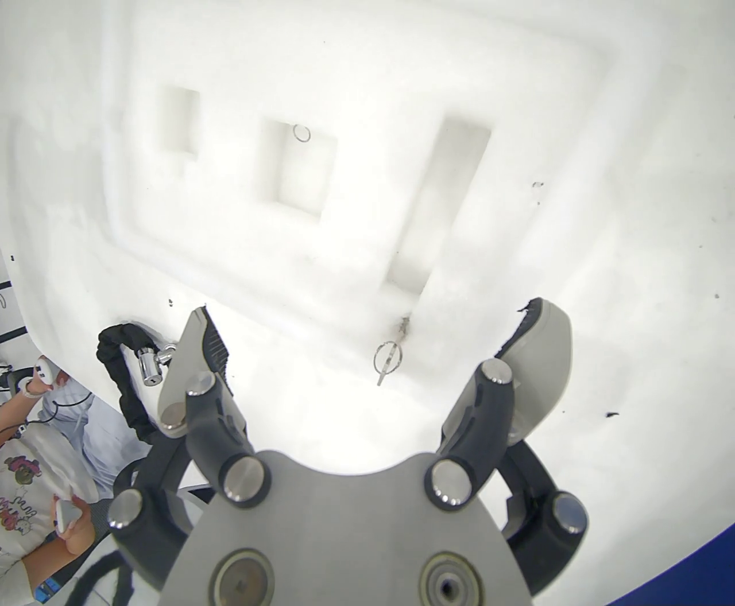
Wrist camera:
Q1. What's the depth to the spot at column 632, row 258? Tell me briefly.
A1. 13.7 cm or so.

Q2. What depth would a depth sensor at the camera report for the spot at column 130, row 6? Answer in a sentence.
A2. The camera is 15.4 cm from the spot at column 130, row 6.

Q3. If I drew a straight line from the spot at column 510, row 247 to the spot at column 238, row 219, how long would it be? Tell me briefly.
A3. 16.3 cm

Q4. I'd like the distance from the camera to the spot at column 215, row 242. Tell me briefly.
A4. Roughly 19.3 cm.

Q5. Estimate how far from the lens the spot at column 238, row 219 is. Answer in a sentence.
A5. The camera is 18.2 cm from the spot at column 238, row 219.

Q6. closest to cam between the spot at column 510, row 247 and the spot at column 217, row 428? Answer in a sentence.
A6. It's the spot at column 217, row 428.

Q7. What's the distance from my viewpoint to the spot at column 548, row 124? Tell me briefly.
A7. Maybe 10.8 cm.

